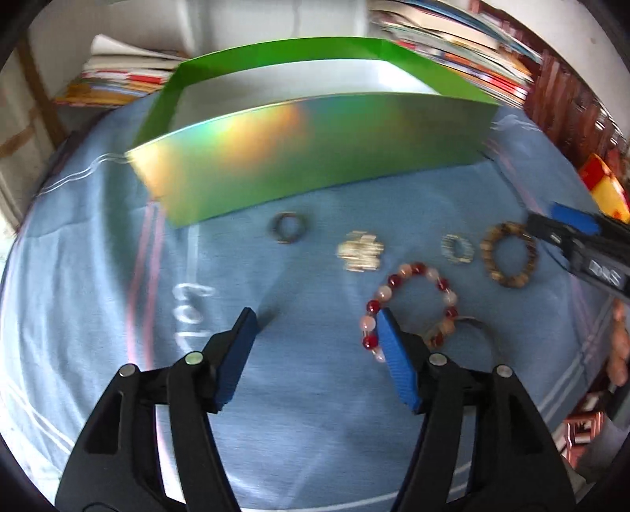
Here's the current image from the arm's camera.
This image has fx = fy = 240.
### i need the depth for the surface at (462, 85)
It's about 6.5 inches away.

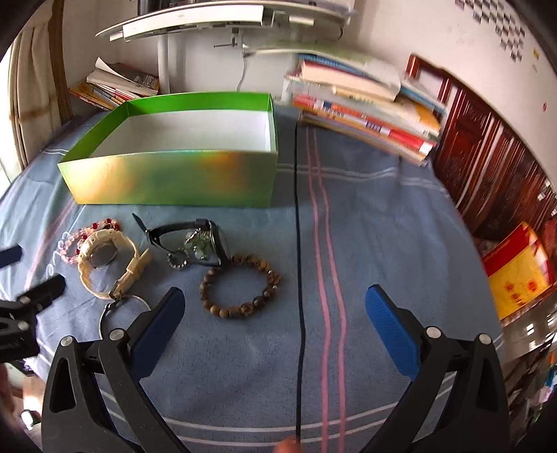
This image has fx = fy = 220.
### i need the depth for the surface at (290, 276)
It's about 7.8 inches away.

